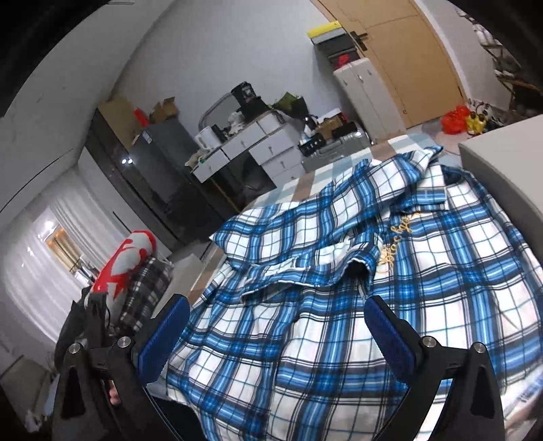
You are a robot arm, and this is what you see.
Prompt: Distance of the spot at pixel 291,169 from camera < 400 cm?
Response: Yes

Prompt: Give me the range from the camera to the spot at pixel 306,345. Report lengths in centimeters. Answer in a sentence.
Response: Relative to the camera, the spot at pixel 306,345 sits at a depth of 21.2 cm.

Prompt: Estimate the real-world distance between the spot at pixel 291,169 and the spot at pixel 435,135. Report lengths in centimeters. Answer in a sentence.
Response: Taking depth into account, the spot at pixel 291,169 and the spot at pixel 435,135 are 120.5 cm apart.

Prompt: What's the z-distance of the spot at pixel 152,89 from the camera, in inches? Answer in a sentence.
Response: Seen from the camera, the spot at pixel 152,89 lies at a depth of 62.9 in.

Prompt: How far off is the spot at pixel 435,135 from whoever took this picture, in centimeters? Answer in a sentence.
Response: The range from the camera to the spot at pixel 435,135 is 113.0 cm.

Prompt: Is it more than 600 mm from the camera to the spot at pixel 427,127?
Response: Yes

